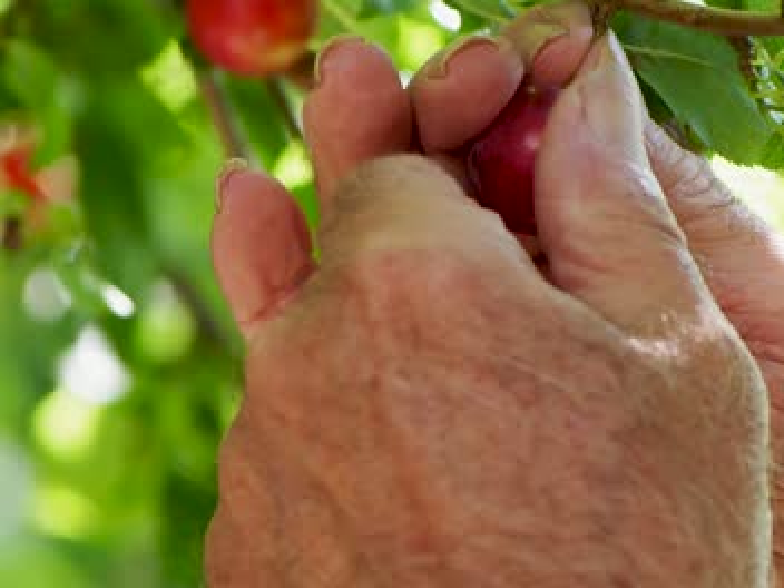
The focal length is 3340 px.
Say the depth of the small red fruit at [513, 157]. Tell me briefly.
71.4 centimeters or so.
